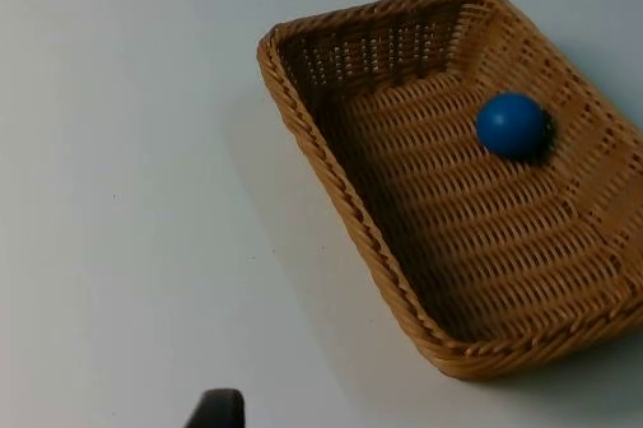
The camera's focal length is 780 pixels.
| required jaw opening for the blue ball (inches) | 1.8 |
